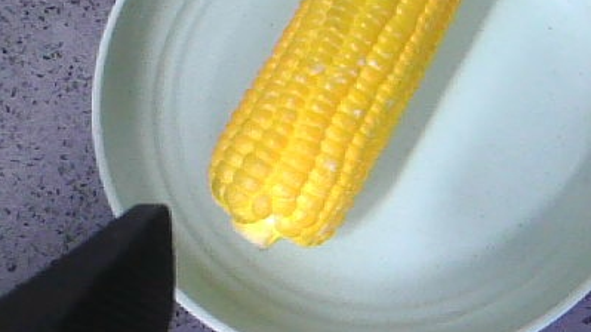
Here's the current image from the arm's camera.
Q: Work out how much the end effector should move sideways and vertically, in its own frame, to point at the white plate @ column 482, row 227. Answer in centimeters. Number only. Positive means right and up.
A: 3.0, -6.9
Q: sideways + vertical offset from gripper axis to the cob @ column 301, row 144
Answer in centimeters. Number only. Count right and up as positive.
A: -2.8, -2.6
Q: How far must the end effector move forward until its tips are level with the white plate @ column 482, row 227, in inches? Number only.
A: 4.5
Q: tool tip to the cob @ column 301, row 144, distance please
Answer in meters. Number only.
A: 0.100
